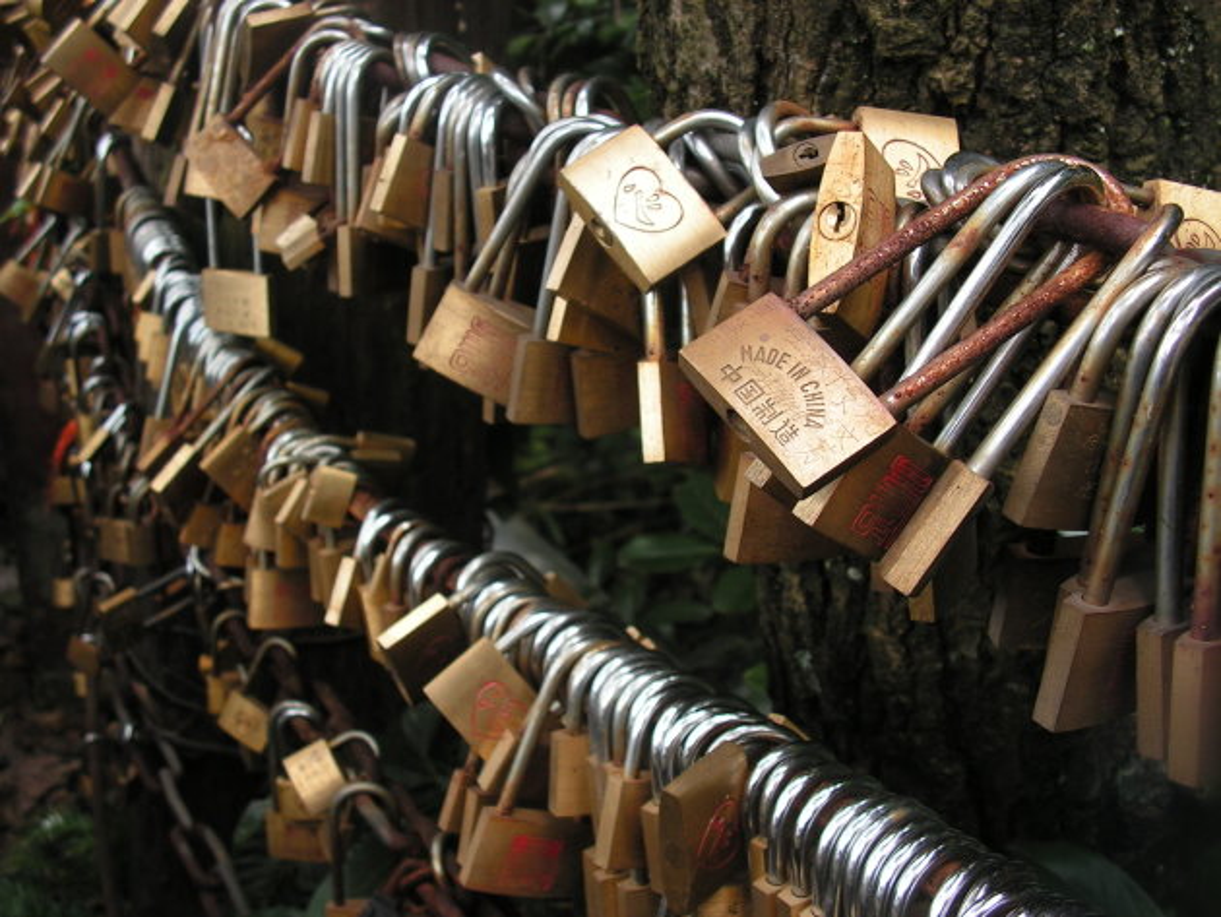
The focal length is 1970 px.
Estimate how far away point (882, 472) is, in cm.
44.2
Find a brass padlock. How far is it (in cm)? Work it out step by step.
Location: (1006, 433)
Endpoints: (890, 584), (1169, 212)
Span in pixels = √((1169 - 890)² + (584 - 212)²) = 465 px
True span ≈ 10.4 cm
Distance = focal length × true span / span in pixels = 1970 × 10.4 / 465 = 44.1 cm
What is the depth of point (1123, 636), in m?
0.439
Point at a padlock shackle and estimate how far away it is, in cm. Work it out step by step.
Location: (929, 231)
Endpoints: (793, 301), (1084, 161)
Span in pixels = √((1084 - 793)² + (301 - 161)²) = 323 px
True span ≈ 7.4 cm
Distance = focal length × true span / span in pixels = 1970 × 7.4 / 323 = 45.1 cm
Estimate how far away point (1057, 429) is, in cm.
43.2
